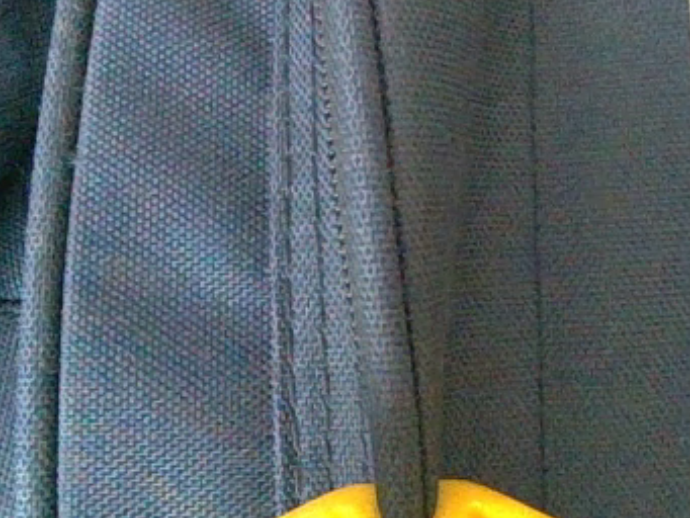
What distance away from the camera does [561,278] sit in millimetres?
114

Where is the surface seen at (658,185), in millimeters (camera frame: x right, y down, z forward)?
(46, -11, 112)

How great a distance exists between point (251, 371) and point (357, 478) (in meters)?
0.023

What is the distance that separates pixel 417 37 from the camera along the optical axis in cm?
9.2

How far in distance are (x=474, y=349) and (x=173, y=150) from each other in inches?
1.99

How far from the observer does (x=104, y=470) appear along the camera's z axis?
0.362 feet

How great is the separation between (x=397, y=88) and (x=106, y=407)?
0.193 feet

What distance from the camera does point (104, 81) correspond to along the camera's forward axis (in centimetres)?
11.1

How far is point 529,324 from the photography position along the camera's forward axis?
0.113m

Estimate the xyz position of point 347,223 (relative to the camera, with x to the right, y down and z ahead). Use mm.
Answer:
(0, -4, 87)

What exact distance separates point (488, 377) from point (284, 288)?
0.032 m

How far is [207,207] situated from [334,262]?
0.025 metres

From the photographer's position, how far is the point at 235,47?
113 mm

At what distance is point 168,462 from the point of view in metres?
0.111

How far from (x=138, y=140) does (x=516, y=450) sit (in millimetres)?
69

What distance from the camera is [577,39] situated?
114mm

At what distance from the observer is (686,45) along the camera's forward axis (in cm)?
11.0

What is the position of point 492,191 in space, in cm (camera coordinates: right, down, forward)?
(2.1, -1.0, 11.3)
